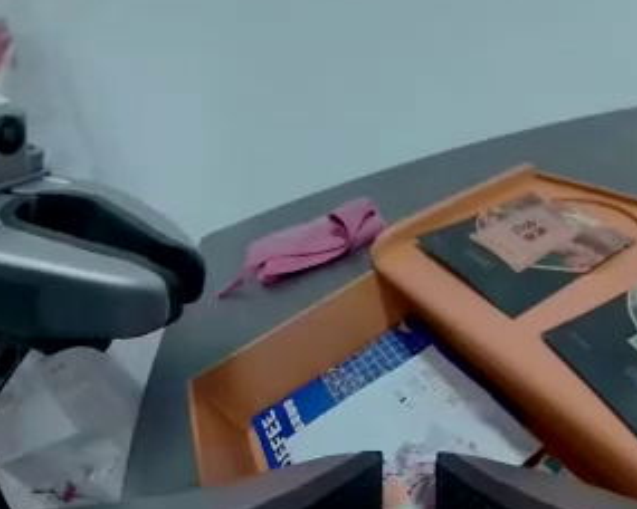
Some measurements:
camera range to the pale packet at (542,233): 138 mm
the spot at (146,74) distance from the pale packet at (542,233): 561 mm
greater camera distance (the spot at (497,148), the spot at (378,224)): The spot at (497,148)
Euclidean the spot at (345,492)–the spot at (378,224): 290 mm
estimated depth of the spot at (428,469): 121 mm
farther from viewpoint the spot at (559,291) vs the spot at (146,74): The spot at (146,74)
